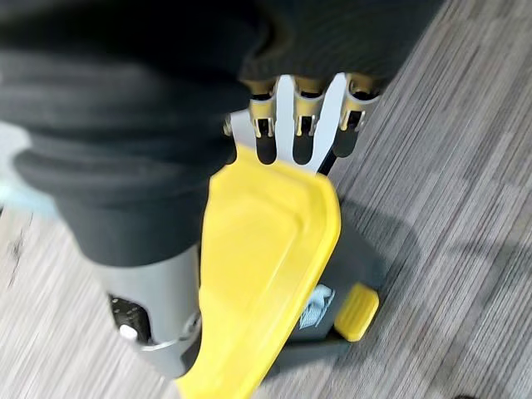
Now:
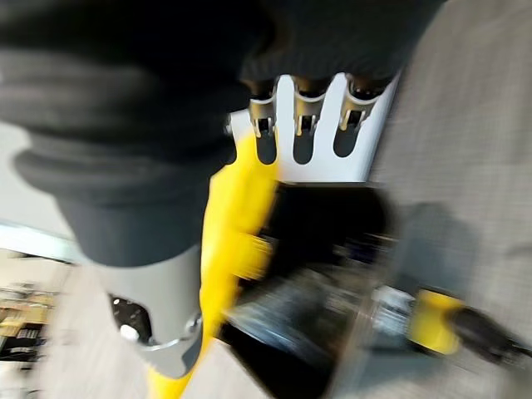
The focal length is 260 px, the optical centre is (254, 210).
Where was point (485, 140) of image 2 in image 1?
[406, 137]
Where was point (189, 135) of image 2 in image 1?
on the gripper
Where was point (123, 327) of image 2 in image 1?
on the gripper
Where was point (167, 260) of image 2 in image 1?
on the gripper
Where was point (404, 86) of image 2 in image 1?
hidden
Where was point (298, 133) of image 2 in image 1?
on the gripper
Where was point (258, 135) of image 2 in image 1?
on the gripper
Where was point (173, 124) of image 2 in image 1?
on the gripper
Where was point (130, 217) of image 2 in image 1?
on the gripper
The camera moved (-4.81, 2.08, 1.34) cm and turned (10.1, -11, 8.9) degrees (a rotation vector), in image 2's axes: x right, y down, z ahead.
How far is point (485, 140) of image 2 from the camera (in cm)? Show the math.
Same point in image 1: (406, 137)
Lens distortion: small
With the camera's turn undone = (406, 137) rotated by (-10.1, 11, -8.9) degrees = (461, 149)
Parallax in x = 461 - 485 = -24 px
Pixels from centre = 461 - 254 = 207 px
Depth = (focal length * move right - pixels from centre * move ahead) / parallax = (260 * (-4.81) - 207 * 1.34) / (-24) = (-1250.6 - 277.38) / (-24) = -1527.98 / (-24) = 63.7 cm
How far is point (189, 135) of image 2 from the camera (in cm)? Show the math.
Same point in image 1: it moves with the camera, so can't triangulate
Depth by eye ≈ 5.6 cm
